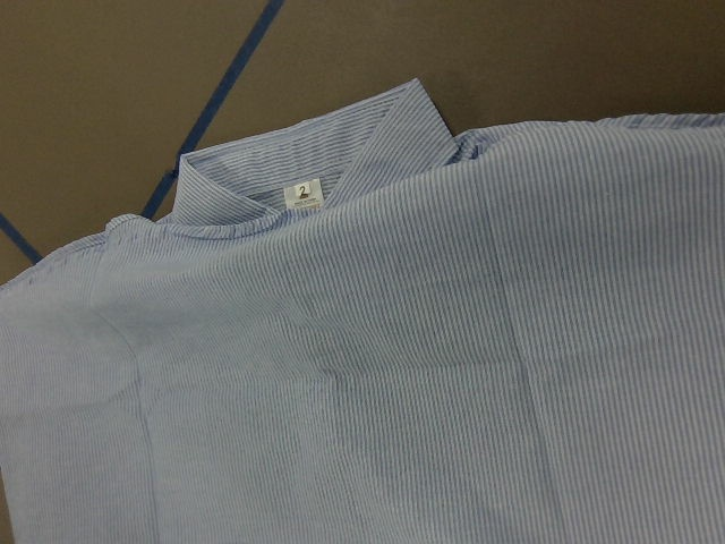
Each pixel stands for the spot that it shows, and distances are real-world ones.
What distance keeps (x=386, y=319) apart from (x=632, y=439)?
13.2 cm

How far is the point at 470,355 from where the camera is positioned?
27.4 cm

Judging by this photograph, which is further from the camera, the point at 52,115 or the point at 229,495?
the point at 52,115

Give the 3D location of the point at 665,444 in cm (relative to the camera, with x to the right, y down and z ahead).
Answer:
(14.3, 8.3, 24.7)

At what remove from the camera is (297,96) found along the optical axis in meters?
0.324

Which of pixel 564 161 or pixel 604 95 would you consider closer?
pixel 564 161

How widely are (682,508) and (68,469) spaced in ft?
1.320

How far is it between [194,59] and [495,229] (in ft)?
0.772

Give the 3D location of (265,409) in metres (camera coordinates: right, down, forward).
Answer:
(-0.061, 0.087, 0.327)

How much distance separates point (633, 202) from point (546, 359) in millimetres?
85

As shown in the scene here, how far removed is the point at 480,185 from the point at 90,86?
11.90 inches

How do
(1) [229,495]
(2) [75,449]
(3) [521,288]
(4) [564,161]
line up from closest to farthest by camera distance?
(4) [564,161] < (3) [521,288] < (1) [229,495] < (2) [75,449]

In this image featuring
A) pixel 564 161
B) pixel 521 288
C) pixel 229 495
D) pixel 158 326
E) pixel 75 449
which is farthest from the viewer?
pixel 75 449

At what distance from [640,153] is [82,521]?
43.8cm

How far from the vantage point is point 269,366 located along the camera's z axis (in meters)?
0.326

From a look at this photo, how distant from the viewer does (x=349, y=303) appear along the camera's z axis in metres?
0.286

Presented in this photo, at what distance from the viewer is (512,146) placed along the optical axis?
24.5 cm

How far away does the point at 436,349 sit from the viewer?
0.917 feet

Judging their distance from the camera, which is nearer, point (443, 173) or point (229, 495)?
point (443, 173)

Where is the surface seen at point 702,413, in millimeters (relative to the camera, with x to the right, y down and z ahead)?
(158, 67, 243)

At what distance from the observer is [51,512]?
0.400m

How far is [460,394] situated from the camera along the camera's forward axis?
0.277 metres

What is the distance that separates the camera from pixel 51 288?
15.53 inches
